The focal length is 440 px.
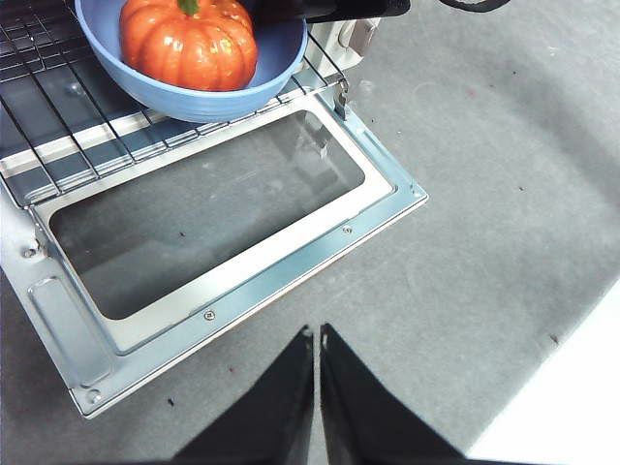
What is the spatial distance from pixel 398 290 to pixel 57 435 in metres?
0.26

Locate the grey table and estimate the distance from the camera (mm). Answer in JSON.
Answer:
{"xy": [504, 194], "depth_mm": 459}

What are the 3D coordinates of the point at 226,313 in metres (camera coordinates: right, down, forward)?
(-0.059, 0.052, 0.283)

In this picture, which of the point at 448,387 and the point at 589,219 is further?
the point at 589,219

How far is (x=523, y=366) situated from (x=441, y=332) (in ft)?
0.25

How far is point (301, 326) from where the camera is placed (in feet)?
1.11

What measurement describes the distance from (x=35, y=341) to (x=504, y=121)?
0.50m

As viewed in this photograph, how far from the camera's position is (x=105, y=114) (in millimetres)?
330

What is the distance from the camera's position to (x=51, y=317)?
9.97 inches

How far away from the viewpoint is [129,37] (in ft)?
0.87

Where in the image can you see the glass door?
(208, 218)

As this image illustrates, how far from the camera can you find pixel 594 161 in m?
0.52

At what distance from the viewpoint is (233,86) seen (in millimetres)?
285

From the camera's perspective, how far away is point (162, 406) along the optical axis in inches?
11.32

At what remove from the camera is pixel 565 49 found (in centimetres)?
62.4

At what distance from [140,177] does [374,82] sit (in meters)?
0.27

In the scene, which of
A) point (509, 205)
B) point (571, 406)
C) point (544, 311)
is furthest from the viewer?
point (509, 205)

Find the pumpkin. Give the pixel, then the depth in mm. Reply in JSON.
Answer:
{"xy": [189, 44], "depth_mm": 260}

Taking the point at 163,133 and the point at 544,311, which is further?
the point at 544,311

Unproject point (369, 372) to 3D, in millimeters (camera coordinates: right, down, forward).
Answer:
(11, 29, 92)
